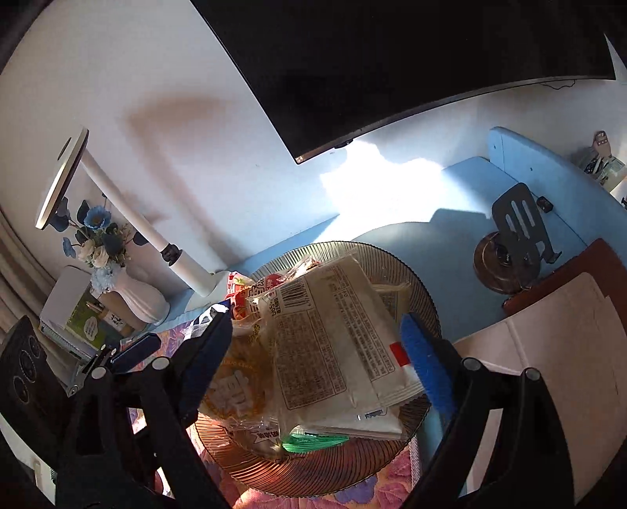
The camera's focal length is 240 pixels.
Check the photo: how much farther is the flower vase near x=133, y=298 than the flat white packet near x=333, y=333? (Unit: mm) Leave out the unit.
=> 309
Check the photo: how much farther is the blue bench near x=463, y=188 than pixel x=431, y=295? (Unit: mm) Leave out the unit.
=> 88
Check the photo: how much farther is the white lamp near x=129, y=208 than pixel x=297, y=151? (Unit: mm) Leave out the unit.
=> 54
Check the photo: how much farther is pixel x=255, y=217 than pixel x=362, y=93? (Unit: mm) Leave out the unit.
=> 227
Check the photo: how much farther is pixel x=226, y=158 than pixel x=451, y=325? (Unit: mm) Leave out the unit.
=> 154
How far into the scene is pixel x=365, y=390, counting from the camera? (Unit: mm) Leave out the unit.
=> 124
